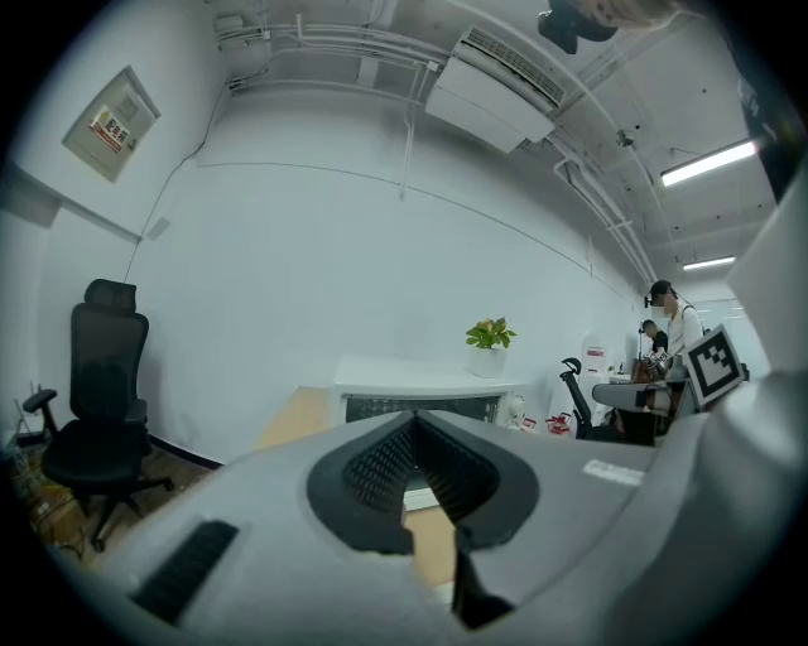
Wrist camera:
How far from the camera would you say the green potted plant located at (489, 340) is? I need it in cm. Looks like 42.8 cm.
